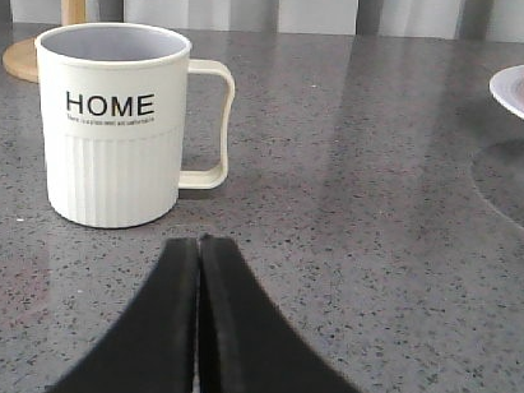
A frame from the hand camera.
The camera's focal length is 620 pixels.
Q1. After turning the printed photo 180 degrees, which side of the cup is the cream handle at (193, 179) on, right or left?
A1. left

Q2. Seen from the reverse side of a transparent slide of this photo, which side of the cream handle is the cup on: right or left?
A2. right

